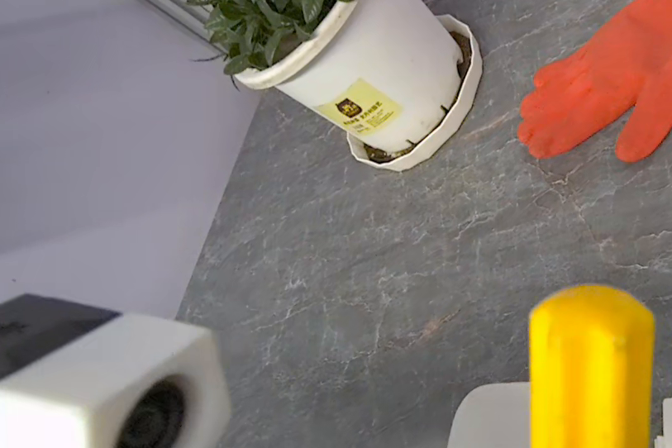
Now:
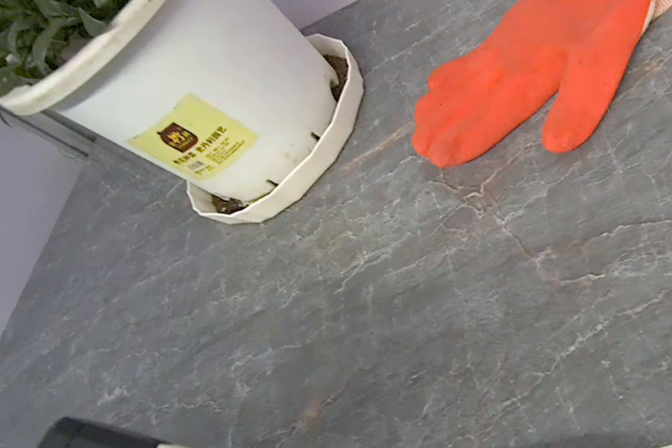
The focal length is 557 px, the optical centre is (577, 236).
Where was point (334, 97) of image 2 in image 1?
[459, 75]
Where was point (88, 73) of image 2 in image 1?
[297, 67]
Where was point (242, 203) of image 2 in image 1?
[388, 155]
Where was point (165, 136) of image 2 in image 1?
[340, 107]
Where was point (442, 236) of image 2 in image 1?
[533, 212]
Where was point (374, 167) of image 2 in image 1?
[486, 142]
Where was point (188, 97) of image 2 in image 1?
[358, 81]
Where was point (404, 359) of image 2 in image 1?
[499, 300]
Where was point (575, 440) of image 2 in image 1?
hidden
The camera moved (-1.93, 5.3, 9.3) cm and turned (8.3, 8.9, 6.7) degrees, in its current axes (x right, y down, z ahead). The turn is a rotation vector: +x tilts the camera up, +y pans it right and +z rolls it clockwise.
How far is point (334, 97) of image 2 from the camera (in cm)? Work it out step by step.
In image 1: (459, 75)
Lens distortion: small, but non-square pixels can throw off triangulation
Estimated depth ≈ 44.3 cm
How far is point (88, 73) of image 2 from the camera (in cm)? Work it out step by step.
In image 1: (297, 67)
Lens distortion: small, but non-square pixels can throw off triangulation
Estimated depth ≈ 30.2 cm
